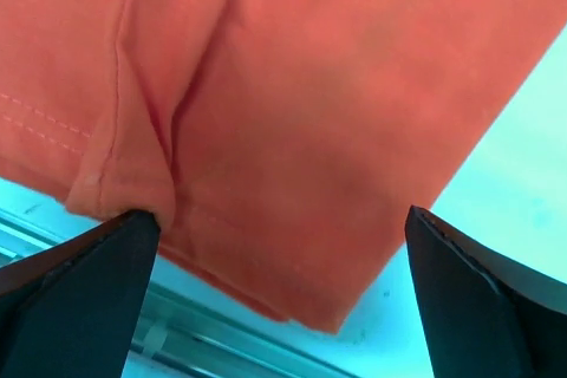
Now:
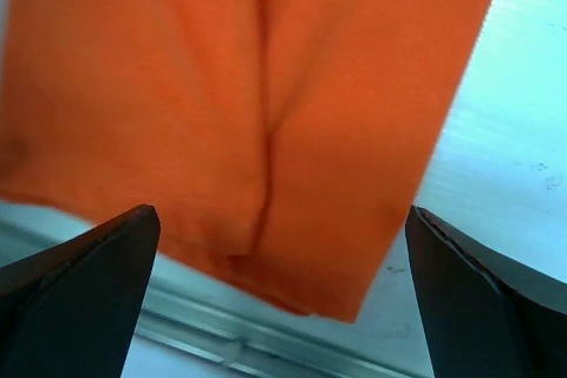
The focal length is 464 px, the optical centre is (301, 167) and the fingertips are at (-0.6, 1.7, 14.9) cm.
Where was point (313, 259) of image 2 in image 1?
[304, 261]
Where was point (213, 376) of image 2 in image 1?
[135, 363]
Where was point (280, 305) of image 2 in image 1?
[255, 307]
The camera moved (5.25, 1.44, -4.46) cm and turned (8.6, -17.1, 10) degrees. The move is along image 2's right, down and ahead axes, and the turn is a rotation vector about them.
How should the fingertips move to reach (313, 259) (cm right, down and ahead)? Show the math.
In image 1: (304, 261)
Lens distortion: small
Corrected for the turn = (304, 261) rotated by (-8.6, 17.1, -10) degrees = (475, 329)
Parallax in x = 475 − 313 = 162 px
Pixels from centre = 475 − 301 = 174 px
Depth = (focal length × move right − pixels from centre × move ahead) / parallax = (464 × 5.25 − 174 × (-4.46)) / 162 = (2436 − (-776.04)) / 162 = 3212.04 / 162 = 19.8 cm
Right of the camera = (x − centre x) × depth / focal length = (313 − 301) × 19.8 / 464 = 0.5 cm
Down from the camera = (y − centre y) × depth / focal length = (259 − 167) × 19.8 / 464 = 3.9 cm
From the fingertips = (right, down, depth) − fingertips = (0.5, 3.9, 19.8) − (-0.6, 1.7, 14.9) = (1.1, 2.2, 4.9) cm
If I closed now, would that point be between the fingertips? no
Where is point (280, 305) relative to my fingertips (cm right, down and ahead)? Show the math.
In image 1: (255, 307)
Lens distortion: small
Corrected for the turn = (255, 307) rotated by (-8.6, 17.1, -10) degrees = (430, 386)
Parallax in x = 430 − 280 = 150 px
Pixels from centre = 430 − 301 = 129 px
Depth = (focal length × move right − pixels from centre × move ahead) / parallax = (464 × 5.25 − 129 × (-4.46)) / 150 = (2436 − (-575.34)) / 150 = 3011.34 / 150 = 20.1 cm
Right of the camera = (x − centre x) × depth / focal length = (280 − 301) × 20.1 / 464 = -0.9 cm
Down from the camera = (y − centre y) × depth / focal length = (305 − 167) × 20.1 / 464 = 6.0 cm
From the fingertips = (right, down, depth) − fingertips = (-0.9, 6.0, 20.1) − (-0.6, 1.7, 14.9) = (-0.3, 4.3, 5.2) cm
If I closed now, would that point be between the fingertips? no
